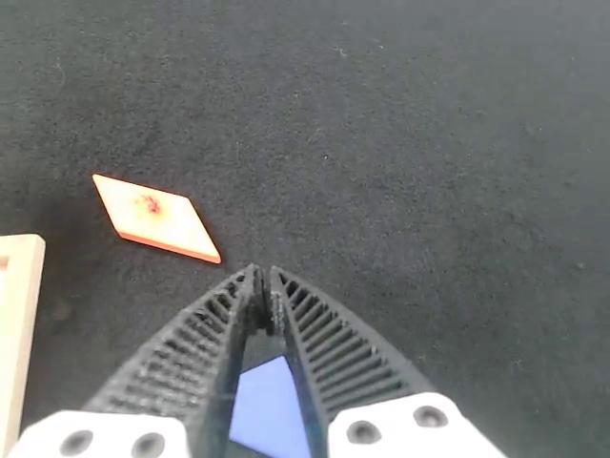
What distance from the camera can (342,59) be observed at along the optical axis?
27.4 cm

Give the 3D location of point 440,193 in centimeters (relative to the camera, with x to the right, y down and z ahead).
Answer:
(7.4, -1.5, 22.7)

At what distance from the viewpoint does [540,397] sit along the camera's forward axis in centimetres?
17.9

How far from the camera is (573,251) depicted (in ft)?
0.705

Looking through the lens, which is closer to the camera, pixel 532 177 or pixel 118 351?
pixel 118 351

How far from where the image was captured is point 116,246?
19.9cm

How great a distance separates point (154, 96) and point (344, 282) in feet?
0.496

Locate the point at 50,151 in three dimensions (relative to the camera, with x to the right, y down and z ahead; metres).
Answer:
(-0.128, -0.037, 0.223)

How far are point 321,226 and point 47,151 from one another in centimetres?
14.6

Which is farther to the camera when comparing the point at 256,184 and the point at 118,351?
the point at 256,184

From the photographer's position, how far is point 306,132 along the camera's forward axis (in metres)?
0.242

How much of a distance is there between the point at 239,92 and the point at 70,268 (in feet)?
0.434

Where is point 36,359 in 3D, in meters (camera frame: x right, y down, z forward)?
(-0.105, 0.054, 0.173)

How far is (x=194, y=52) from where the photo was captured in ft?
0.878

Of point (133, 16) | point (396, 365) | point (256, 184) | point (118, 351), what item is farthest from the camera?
point (133, 16)

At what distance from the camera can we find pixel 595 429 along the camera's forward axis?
0.174m

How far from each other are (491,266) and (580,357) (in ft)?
0.171

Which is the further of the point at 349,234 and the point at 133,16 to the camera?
the point at 133,16

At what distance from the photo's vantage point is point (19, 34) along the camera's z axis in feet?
0.870

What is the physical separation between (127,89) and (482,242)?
0.689 ft

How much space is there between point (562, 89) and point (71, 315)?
0.304 m

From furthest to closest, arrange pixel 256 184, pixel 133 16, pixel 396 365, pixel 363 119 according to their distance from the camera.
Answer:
pixel 133 16 > pixel 363 119 > pixel 256 184 > pixel 396 365

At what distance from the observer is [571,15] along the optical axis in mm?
317
